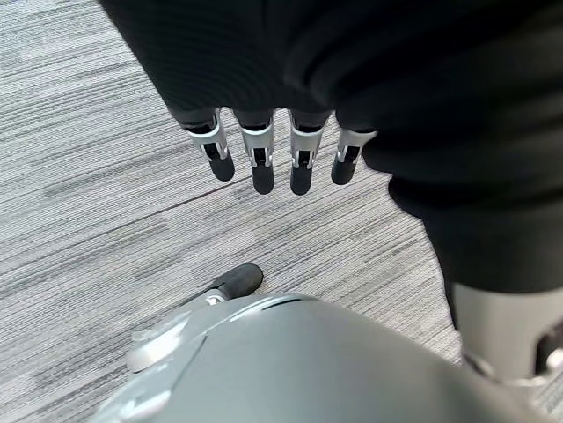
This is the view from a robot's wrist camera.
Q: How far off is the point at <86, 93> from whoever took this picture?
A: ~591 mm.
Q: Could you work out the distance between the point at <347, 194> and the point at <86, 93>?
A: ~611 mm.
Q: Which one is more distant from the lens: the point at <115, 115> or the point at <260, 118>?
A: The point at <115, 115>.
